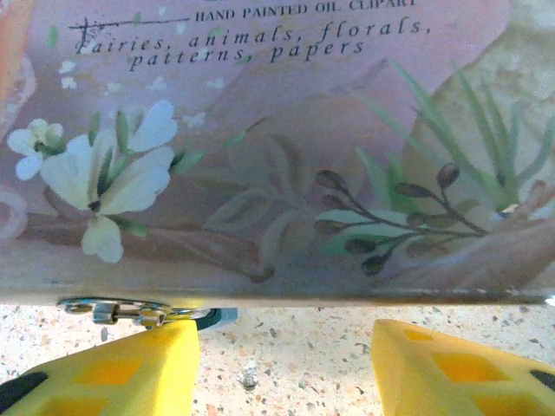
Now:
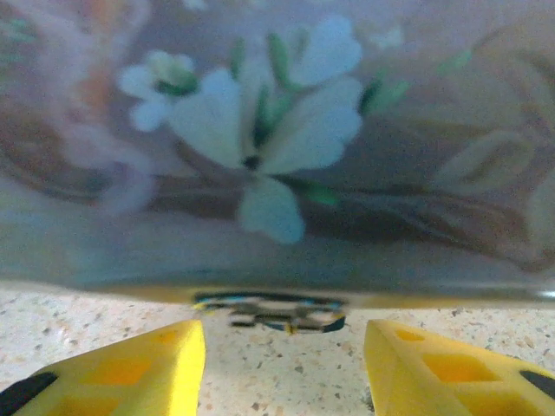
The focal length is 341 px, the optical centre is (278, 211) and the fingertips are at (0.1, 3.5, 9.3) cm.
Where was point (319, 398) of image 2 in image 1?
[204, 379]
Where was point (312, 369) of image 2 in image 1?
[201, 355]
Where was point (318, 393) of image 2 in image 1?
[203, 375]
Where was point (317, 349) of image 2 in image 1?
[206, 338]
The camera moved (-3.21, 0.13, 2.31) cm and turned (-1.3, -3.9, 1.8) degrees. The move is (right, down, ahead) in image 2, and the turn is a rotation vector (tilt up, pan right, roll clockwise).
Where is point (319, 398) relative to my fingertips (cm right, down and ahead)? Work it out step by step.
Same point in image 1: (204, 379)
Lens distortion: small
Without the rotation = (204, 379) rotated by (1.3, 3.9, -1.8) degrees = (234, 369)
Parallax in x = 234 - 319 = -85 px
Pixels from centre = 234 - 278 = -44 px
Depth = (focal length * move right - pixels from centre * move ahead) / parallax = (341 * (-3.21) - (-44) * 2.31) / (-85) = (-1094.61 - (-101.64)) / (-85) = -992.97 / (-85) = 11.7 cm
Right of the camera = (x - centre x) * depth / focal length = (319 - 278) * 11.7 / 341 = 1.4 cm
Down from the camera = (y - centre y) * depth / focal length = (398 - 211) * 11.7 / 341 = 6.4 cm
From the fingertips = (right, down, depth) - fingertips = (1.4, 6.4, 11.7) - (0.1, 3.5, 9.3) = (1.3, 2.9, 2.4) cm
Between the fingers? no
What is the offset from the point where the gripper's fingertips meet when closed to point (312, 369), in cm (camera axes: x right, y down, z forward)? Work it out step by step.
Same point in image 1: (201, 355)
Lens distortion: small
Without the rotation = (201, 355) rotated by (1.3, 3.9, -1.8) degrees = (230, 346)
Parallax in x = 230 - 312 = -82 px
Pixels from centre = 230 - 278 = -48 px
Depth = (focal length * move right - pixels from centre * move ahead) / parallax = (341 * (-3.21) - (-48) * 2.31) / (-82) = (-1094.61 - (-110.88)) / (-82) = -983.73 / (-82) = 12.0 cm
Right of the camera = (x - centre x) * depth / focal length = (312 - 278) * 12.0 / 341 = 1.2 cm
Down from the camera = (y - centre y) * depth / focal length = (369 - 211) * 12.0 / 341 = 5.6 cm
From the fingertips = (right, down, depth) - fingertips = (1.2, 5.6, 12.0) - (0.1, 3.5, 9.3) = (1.1, 2.1, 2.7) cm
Between the fingers? no
